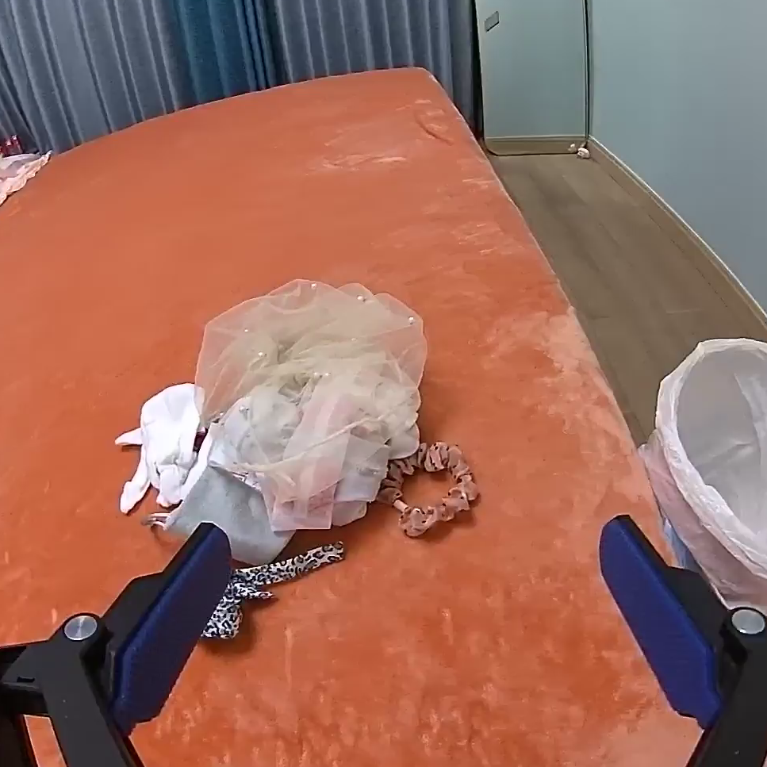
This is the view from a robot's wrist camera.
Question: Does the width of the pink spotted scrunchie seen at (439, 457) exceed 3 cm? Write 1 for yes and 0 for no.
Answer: 1

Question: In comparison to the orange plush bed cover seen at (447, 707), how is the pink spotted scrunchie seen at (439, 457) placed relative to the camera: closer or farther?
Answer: farther

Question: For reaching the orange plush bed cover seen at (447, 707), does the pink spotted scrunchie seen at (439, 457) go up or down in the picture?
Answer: down

